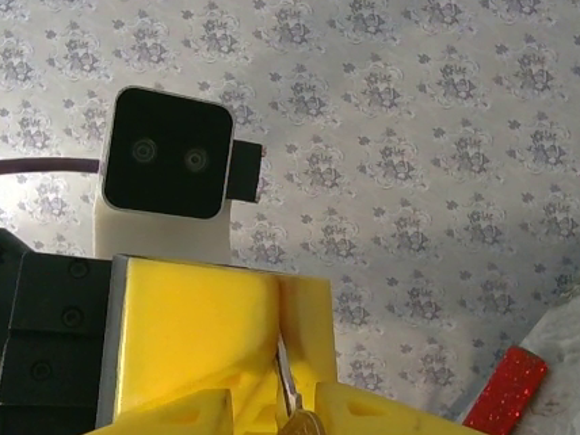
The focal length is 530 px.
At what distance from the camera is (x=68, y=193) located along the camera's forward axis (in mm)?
649

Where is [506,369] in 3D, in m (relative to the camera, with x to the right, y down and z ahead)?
(0.210, 0.148, 0.523)

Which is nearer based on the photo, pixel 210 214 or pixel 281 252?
pixel 210 214

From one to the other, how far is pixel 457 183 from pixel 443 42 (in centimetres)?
16.4

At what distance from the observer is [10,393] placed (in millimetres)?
143

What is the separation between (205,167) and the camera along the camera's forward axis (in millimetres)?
184

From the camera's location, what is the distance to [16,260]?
0.729ft

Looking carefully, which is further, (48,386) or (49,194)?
(49,194)

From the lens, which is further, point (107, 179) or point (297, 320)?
point (107, 179)

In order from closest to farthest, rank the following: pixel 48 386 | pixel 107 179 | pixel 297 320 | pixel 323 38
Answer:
pixel 297 320 → pixel 48 386 → pixel 107 179 → pixel 323 38

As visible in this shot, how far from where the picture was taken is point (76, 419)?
152 millimetres

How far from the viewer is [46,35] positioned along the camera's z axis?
638 millimetres

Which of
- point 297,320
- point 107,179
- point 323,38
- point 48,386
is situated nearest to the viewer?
point 297,320

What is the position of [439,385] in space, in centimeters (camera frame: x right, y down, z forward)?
(18.5, 20.9, 66.6)

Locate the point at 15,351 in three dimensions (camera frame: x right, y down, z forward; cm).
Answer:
(-7.8, 3.8, 14.6)

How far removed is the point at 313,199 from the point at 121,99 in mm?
482

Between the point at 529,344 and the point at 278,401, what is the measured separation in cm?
55.3

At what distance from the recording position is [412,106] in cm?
62.6

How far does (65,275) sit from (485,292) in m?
0.58

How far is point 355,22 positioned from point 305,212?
0.757 ft

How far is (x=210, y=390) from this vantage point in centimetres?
8.7

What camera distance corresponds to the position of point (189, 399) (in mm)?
84

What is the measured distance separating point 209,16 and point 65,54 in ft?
0.61
